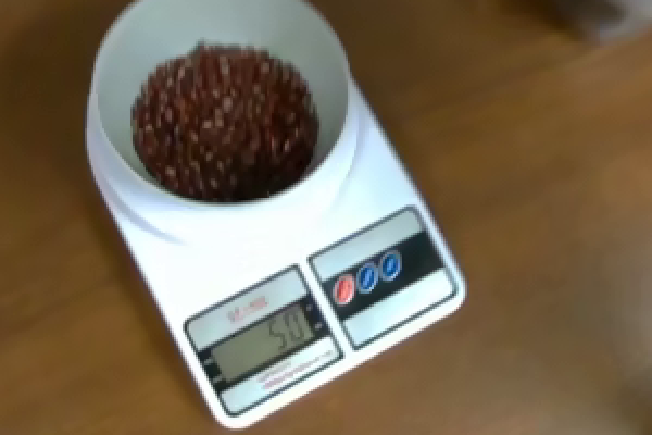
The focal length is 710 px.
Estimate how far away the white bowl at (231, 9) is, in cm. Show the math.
Real span: about 12.1 cm
Opposite edges: (90, 116), (348, 94)
Apparent span = sqrt((348 - 90)^2 + (116 - 94)^2) = 259 px
Depth = focal length * real span / apparent span = 710 * 12.1 / 259 = 33.2 cm
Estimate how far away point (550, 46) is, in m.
0.457
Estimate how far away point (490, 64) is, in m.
0.448
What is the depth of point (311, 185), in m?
0.329
